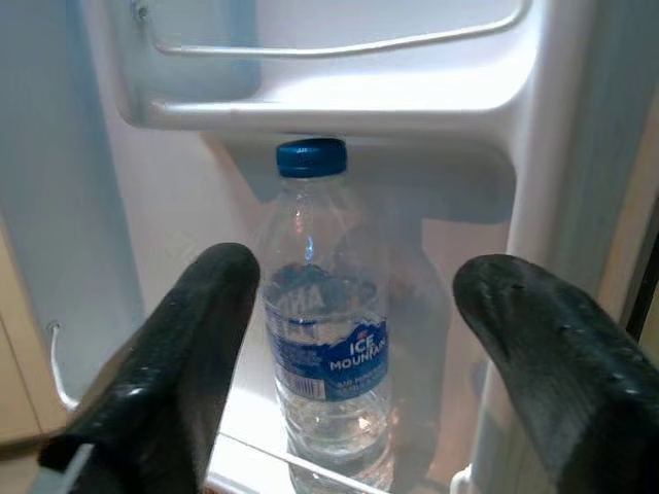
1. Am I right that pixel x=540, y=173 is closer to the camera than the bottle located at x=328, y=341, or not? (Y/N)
Y
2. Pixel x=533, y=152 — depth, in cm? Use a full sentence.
Measured from the camera, pixel x=533, y=152 is 12.0 cm away.
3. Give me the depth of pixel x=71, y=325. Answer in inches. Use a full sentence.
The camera sees pixel x=71, y=325 at a depth of 12.3 in.
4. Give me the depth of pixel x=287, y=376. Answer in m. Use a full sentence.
The depth of pixel x=287, y=376 is 0.197 m.
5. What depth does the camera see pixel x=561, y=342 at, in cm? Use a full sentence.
Measured from the camera, pixel x=561, y=342 is 6.6 cm away.
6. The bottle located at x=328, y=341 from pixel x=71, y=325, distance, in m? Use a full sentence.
The real-world distance between the bottle located at x=328, y=341 and pixel x=71, y=325 is approximately 0.236 m.
